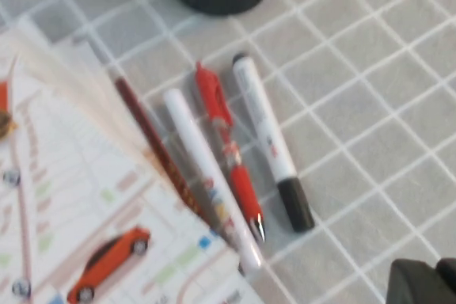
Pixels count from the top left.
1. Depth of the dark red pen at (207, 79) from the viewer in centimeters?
34.6 centimetres
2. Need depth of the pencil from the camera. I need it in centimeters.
35.0 centimetres
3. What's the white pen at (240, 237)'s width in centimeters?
1.4 centimetres
